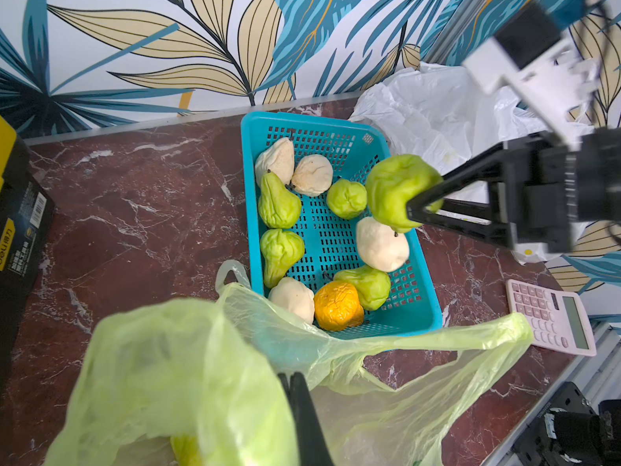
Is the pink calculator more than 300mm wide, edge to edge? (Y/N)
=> N
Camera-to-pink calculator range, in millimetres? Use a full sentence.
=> In camera coordinates, the pink calculator has a depth of 534mm.
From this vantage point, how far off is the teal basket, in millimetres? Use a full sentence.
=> From the viewpoint of this photo, the teal basket is 465mm away.
